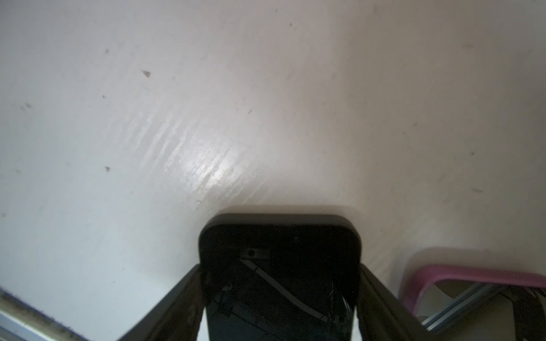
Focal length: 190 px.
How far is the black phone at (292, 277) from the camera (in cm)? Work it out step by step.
Actual size ≈ 7.1 cm
Opposite edges: (202, 277), (359, 277)
Apparent size = 359 - 202 = 157 px
Depth = focal length × actual size / apparent size = 190 × 7.1 / 157 = 8.6 cm
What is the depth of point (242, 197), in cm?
8.6
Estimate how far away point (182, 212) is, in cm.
8.7
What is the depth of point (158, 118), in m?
0.08
